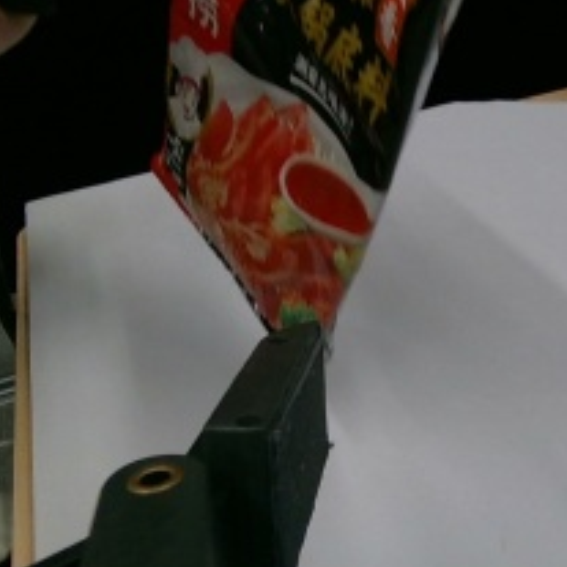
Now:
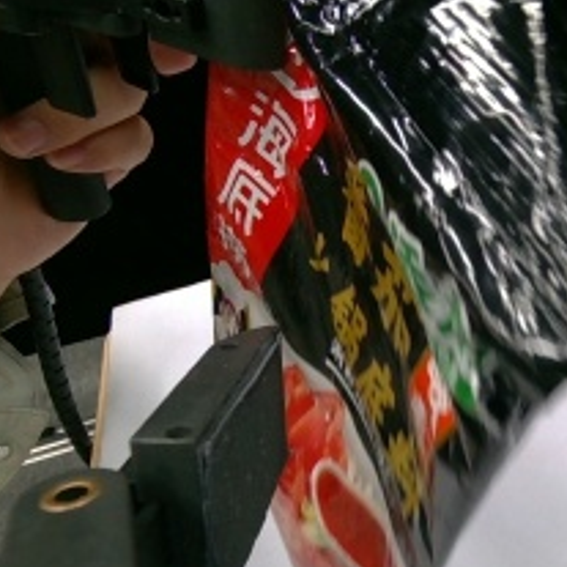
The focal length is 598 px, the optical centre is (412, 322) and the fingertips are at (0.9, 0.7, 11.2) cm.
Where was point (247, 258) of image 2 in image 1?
[217, 14]
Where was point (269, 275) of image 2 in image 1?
[235, 25]
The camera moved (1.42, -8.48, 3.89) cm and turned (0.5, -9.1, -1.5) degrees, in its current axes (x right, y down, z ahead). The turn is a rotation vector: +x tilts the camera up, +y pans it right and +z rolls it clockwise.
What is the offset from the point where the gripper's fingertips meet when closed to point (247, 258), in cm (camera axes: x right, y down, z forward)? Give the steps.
Same point in image 1: (217, 14)
Lens distortion: small
Corrected for the turn = (217, 14) rotated by (-0.5, 9.1, 1.5) degrees = (326, 28)
Parallax in y = 28 - 258 = -230 px
Pixels from centre = 28 - 322 = -294 px
Depth = (focal length · move down - pixels from centre · move ahead) / parallax = (598 · (-8.48) - (-294) · 3.89) / (-230) = (-5071.04 - (-1143.66)) / (-230) = -3927.38 / (-230) = 17.1 cm
Right of the camera = (x - centre x) · depth / focal length = (247 - 412) · 17.1 / 598 = -4.7 cm
Down from the camera = (y - centre y) · depth / focal length = (258 - 322) · 17.1 / 598 = -1.8 cm
From the fingertips = (right, down, depth) - fingertips = (-4.7, -1.8, 17.1) - (0.9, 0.7, 11.2) = (-5.6, -2.5, 5.9) cm
Between the fingers? no
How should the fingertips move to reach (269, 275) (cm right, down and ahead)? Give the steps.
Same point in image 1: (235, 25)
Lens distortion: small
Corrected for the turn = (235, 25) rotated by (-0.5, 9.1, 1.5) degrees = (342, 38)
Parallax in y = 38 - 275 = -237 px
Pixels from centre = 38 - 322 = -284 px
Depth = (focal length · move down - pixels from centre · move ahead) / parallax = (598 · (-8.48) - (-284) · 3.89) / (-237) = (-5071.04 - (-1104.76)) / (-237) = -3966.28 / (-237) = 16.7 cm
Right of the camera = (x - centre x) · depth / focal length = (269 - 412) · 16.7 / 598 = -4.0 cm
Down from the camera = (y - centre y) · depth / focal length = (275 - 322) · 16.7 / 598 = -1.3 cm
From the fingertips = (right, down, depth) - fingertips = (-4.0, -1.3, 16.7) - (0.9, 0.7, 11.2) = (-4.9, -2.0, 5.5) cm
Between the fingers? no
